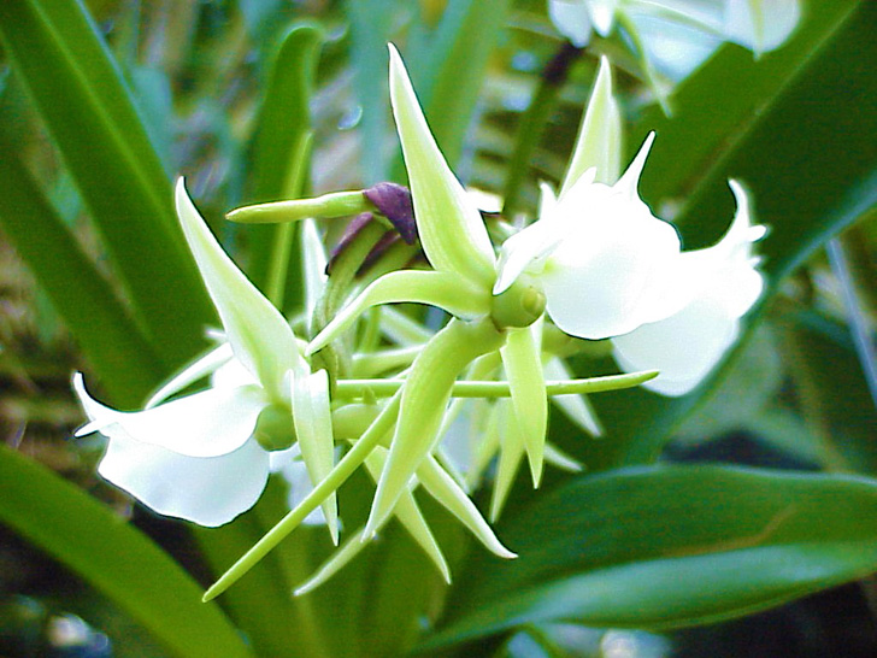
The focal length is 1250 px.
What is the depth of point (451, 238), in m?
0.196
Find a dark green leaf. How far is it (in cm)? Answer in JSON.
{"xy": [283, 157], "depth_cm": 32.8}
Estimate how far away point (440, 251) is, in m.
0.196
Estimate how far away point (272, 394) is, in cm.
20.7
